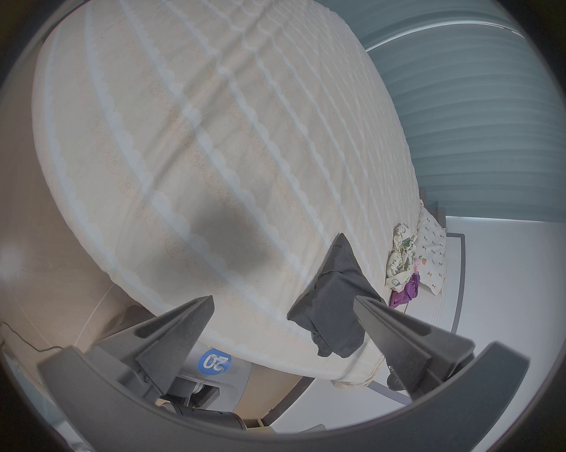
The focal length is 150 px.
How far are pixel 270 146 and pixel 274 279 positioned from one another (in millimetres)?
183

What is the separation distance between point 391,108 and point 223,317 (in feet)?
3.961

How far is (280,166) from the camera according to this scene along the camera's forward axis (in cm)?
20.7

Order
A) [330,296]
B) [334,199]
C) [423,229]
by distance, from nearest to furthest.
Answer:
[330,296] → [334,199] → [423,229]

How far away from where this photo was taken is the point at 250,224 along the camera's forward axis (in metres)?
0.183

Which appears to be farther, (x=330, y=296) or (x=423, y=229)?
(x=423, y=229)

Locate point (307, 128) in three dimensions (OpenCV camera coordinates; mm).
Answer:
(43, -168, 234)

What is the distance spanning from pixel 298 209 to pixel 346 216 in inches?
5.36

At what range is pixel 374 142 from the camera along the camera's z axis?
417mm

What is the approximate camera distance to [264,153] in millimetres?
190

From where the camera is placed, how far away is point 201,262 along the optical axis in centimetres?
14.9

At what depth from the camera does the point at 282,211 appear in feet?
0.695

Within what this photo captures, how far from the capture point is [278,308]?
21.1 cm

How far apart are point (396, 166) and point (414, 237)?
13.09 inches

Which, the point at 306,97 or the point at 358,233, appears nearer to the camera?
the point at 306,97

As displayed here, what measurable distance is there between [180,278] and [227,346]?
0.120 metres

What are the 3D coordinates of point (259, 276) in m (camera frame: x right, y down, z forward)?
(-0.029, 0.065, 0.191)

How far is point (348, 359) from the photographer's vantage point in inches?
15.71

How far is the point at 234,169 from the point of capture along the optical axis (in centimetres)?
16.7

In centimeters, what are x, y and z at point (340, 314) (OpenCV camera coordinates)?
(11.3, 17.2, 26.1)

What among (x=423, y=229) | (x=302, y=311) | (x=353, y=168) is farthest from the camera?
(x=423, y=229)

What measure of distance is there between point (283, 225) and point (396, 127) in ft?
3.319

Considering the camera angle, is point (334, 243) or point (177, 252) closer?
point (177, 252)
